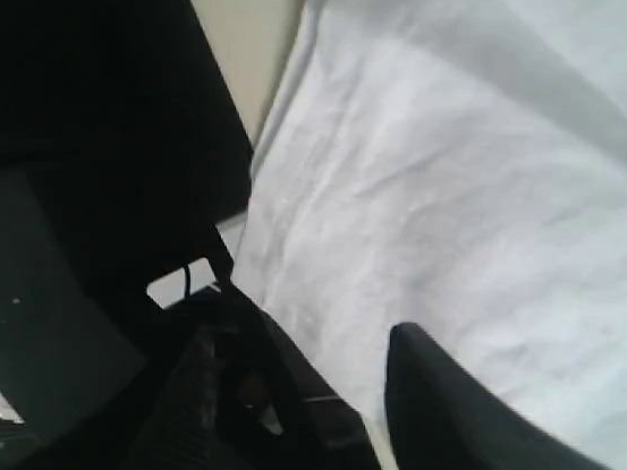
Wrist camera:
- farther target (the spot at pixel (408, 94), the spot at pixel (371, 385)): spot at pixel (371, 385)
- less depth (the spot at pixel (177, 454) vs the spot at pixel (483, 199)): spot at pixel (177, 454)
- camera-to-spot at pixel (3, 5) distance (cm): 18
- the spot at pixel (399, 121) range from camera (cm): 16
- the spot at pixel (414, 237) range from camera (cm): 17
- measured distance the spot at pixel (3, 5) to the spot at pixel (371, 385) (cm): 18
